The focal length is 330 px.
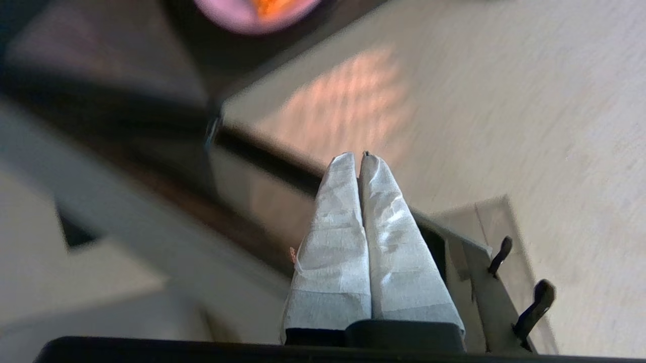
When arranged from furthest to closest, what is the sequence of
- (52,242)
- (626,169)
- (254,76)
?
(52,242) > (254,76) > (626,169)

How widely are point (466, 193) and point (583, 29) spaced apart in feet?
0.630

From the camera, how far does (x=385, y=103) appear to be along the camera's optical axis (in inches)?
15.50

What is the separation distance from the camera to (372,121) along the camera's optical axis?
0.401 metres

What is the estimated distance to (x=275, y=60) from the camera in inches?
15.05

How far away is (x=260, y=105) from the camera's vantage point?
0.449m

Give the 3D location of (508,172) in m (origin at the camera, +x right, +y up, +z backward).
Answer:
(0.198, 0.011, -0.347)

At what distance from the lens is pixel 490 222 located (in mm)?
358

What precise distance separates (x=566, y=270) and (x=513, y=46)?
9.46 inches

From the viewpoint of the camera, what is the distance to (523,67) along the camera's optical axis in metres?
0.332

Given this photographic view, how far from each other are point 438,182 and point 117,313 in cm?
58.1

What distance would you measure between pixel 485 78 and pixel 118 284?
633mm

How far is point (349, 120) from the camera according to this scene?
0.410 meters

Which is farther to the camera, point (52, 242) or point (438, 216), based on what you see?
point (52, 242)

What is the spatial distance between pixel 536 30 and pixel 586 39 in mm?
45

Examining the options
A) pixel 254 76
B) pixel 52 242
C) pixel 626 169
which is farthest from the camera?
pixel 52 242

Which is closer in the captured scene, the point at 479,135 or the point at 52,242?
the point at 479,135

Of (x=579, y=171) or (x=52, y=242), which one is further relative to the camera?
(x=52, y=242)

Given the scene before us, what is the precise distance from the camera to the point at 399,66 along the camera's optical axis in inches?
15.17

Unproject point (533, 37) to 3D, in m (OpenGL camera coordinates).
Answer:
(0.212, 0.147, -0.326)

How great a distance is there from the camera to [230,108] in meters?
0.464

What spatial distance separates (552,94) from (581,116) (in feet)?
0.114

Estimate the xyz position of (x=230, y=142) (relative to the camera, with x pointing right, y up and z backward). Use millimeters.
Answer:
(-130, 56, -453)
